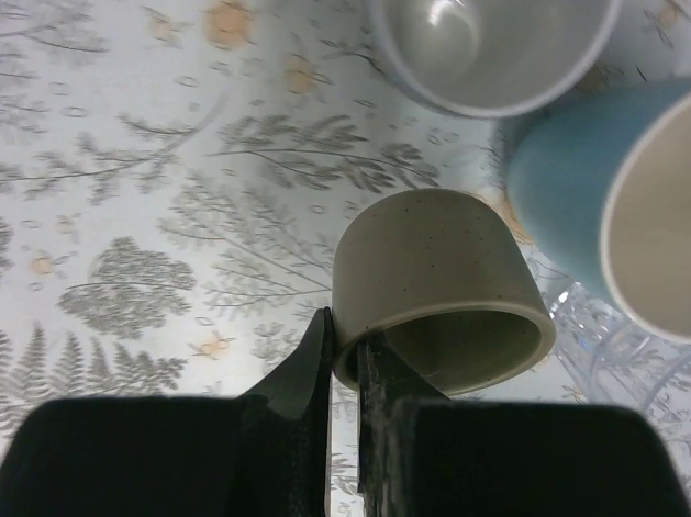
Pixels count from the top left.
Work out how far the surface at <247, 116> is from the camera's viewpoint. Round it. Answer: 21cm.
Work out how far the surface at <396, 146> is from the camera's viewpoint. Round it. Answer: 21cm.
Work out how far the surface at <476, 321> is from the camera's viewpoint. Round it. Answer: 16cm.
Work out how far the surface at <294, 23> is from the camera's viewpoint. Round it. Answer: 20cm.
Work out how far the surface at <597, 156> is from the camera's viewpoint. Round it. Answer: 13cm.
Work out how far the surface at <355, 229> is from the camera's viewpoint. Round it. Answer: 14cm.
